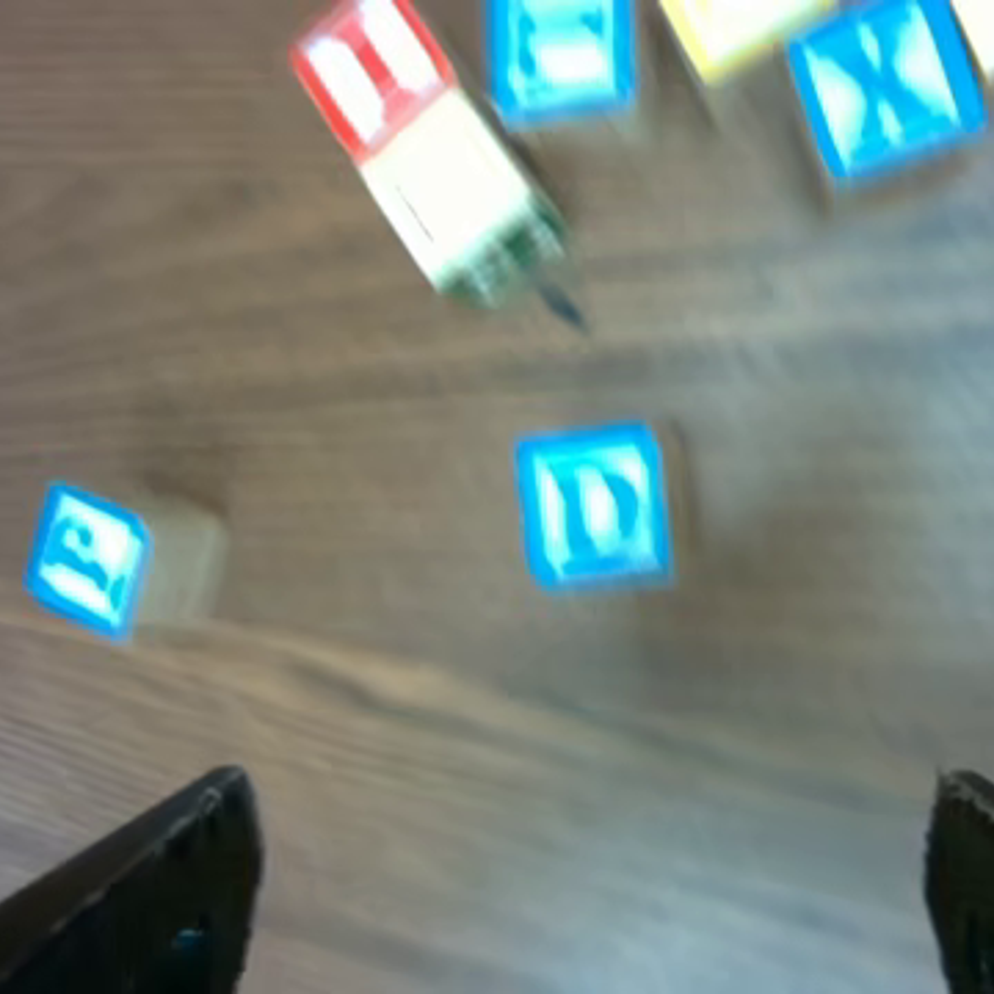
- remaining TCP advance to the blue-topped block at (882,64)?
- 11 cm
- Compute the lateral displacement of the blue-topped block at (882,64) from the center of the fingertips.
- right 5 cm
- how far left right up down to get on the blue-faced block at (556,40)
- left 1 cm, then up 8 cm
